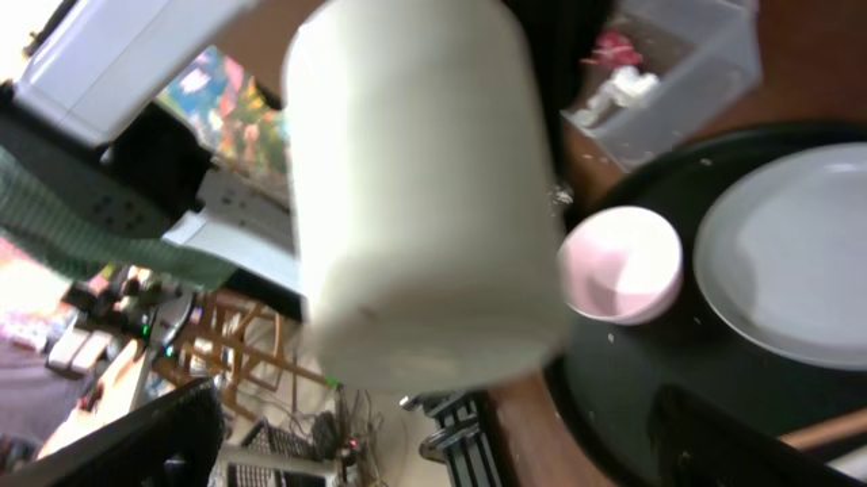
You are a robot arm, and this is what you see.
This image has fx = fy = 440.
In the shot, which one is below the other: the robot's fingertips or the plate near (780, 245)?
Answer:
In the shot, the robot's fingertips are below the plate near (780, 245).
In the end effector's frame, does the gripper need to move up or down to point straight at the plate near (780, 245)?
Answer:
The gripper should go down.
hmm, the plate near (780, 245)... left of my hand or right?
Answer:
I'd say right.
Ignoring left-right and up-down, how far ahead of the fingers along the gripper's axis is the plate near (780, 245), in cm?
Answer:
Estimated 26.8 cm.
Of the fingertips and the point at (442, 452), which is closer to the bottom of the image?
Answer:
The point at (442, 452) is closer to the bottom edge than the fingertips.
